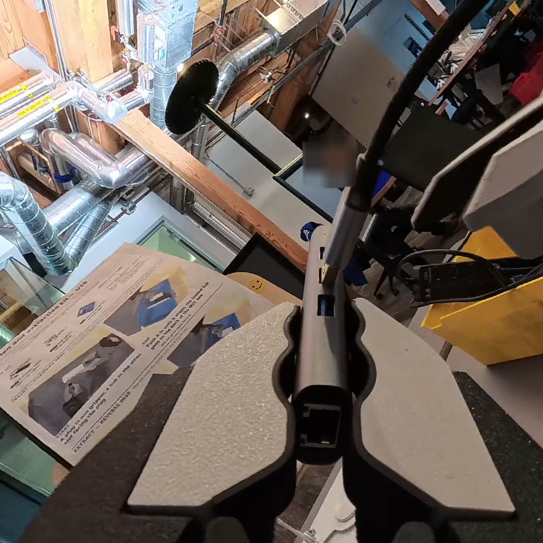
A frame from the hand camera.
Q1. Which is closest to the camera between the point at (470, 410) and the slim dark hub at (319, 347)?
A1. The point at (470, 410) is the nearer one.

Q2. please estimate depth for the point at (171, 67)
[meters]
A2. 3.317 m or so.

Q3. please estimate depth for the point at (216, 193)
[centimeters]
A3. Maybe 330.5 cm.

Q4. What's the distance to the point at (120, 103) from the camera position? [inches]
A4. Roughly 119.7 in.

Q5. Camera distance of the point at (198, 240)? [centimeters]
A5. Maybe 458.0 cm.

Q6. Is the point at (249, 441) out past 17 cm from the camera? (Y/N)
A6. N

